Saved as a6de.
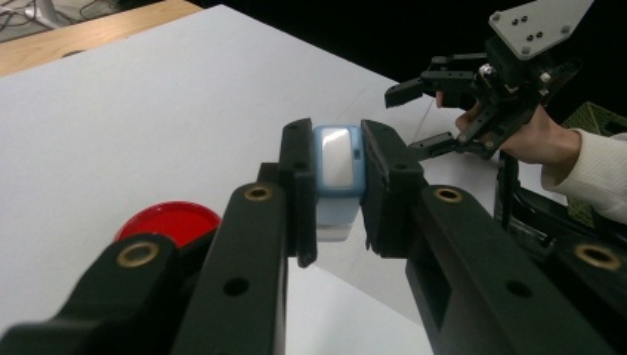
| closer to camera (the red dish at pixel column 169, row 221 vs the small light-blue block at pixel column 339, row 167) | small light-blue block |
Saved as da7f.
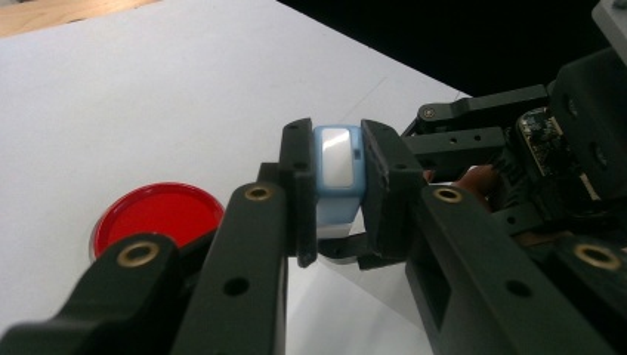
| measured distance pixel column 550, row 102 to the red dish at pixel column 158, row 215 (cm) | 21.2 |
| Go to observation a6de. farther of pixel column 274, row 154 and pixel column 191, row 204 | pixel column 274, row 154 |
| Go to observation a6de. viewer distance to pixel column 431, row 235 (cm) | 7.2 |
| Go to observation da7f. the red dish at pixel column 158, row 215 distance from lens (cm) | 20.4 |
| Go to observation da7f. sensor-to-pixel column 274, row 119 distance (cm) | 31.6 |
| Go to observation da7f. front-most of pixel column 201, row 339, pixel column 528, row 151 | pixel column 201, row 339 |
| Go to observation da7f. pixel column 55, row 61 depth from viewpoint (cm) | 29.5 |
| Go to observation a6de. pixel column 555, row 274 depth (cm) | 6.3 |
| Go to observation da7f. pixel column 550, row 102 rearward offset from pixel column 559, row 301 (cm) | 6.9 |
